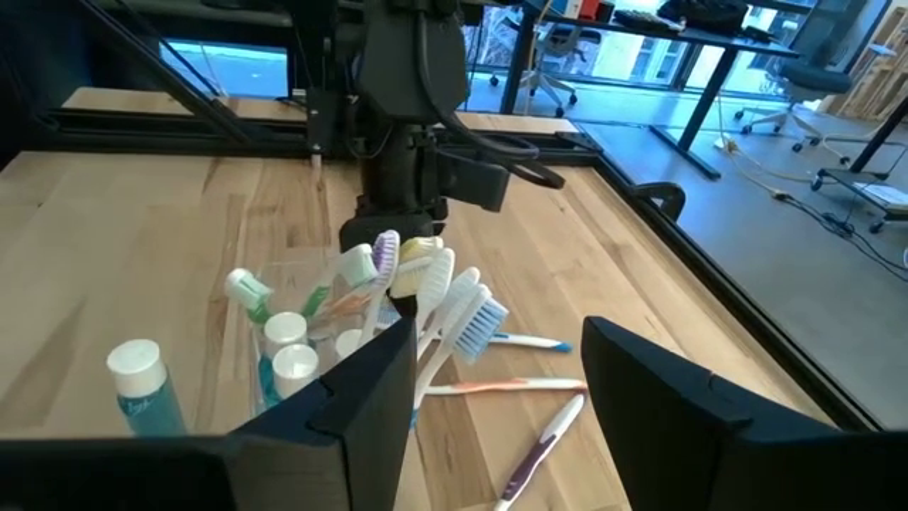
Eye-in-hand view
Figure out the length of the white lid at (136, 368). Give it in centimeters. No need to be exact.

It's 3 centimeters long.

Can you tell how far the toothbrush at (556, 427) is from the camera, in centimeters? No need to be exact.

34 centimeters.

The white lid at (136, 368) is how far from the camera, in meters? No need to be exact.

0.22 meters from the camera.

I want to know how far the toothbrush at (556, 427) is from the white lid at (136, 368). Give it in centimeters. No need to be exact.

About 27 centimeters apart.

